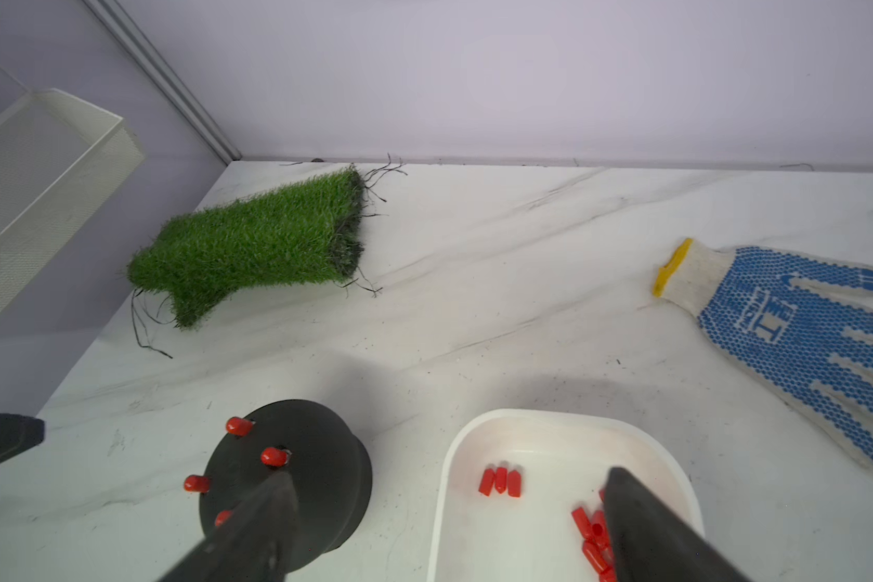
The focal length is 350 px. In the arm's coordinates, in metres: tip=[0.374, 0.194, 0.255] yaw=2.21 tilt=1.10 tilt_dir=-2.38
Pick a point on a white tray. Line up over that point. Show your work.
White tray: pixel (507, 558)
Spot straight below the gripper: (517, 534)
Gap right in the image ≈ -0.009 m
Gap up in the image ≈ -0.015 m
Image right, in the arm's axes = (cos(yaw), sin(yaw)) = (cos(2.21), sin(2.21)) = (-0.597, 0.803)
Image up, in the arm's axes = (-sin(yaw), cos(yaw)) = (-0.803, -0.597)
Move = gap right × image right + gap up × image up = -0.009 × (-0.597, 0.803) + (-0.015) × (-0.803, -0.597) = (0.017, 0.002) m
Target = tip + move = (0.374, 0.194) + (0.017, 0.002) = (0.391, 0.196) m
Length of the move = √(0.017² + 0.002²) = 0.017 m
Already lined up (within 0.02 m)? 0.017 < 0.02, so yes
